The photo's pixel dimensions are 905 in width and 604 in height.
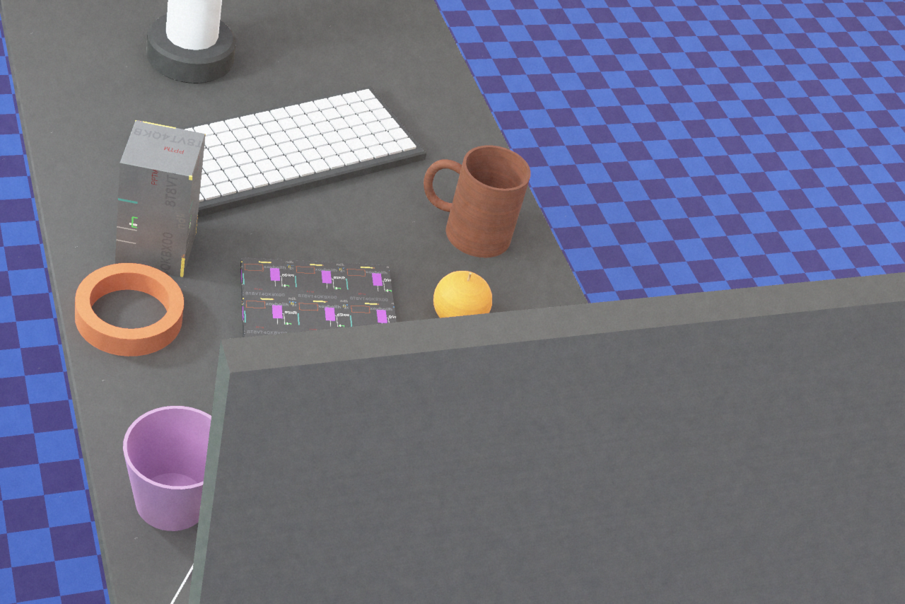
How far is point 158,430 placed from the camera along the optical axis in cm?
127.6

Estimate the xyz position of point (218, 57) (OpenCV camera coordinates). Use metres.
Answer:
(-0.270, -0.283, 1.702)

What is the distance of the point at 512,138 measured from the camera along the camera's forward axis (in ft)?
9.697

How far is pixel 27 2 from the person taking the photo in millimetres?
1760

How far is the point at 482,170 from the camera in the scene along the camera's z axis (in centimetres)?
160.1

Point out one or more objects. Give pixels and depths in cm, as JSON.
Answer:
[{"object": "mug", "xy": [481, 204], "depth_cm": 154.7}]

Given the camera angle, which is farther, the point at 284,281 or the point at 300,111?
the point at 300,111

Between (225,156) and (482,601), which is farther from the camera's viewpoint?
(225,156)

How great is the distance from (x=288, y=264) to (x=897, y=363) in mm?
819

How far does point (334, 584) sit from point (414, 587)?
5.2 centimetres

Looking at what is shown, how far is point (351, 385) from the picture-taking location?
0.677 meters

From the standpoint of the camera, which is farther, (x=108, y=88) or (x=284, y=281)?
(x=108, y=88)

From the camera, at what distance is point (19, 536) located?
2085 mm

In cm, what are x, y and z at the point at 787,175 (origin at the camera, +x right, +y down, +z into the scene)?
(69.6, -26.3, 305.1)

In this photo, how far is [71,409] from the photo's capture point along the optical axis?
226.1cm

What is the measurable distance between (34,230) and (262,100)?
947 millimetres

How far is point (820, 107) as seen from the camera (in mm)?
3253

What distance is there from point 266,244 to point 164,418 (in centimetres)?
32.3
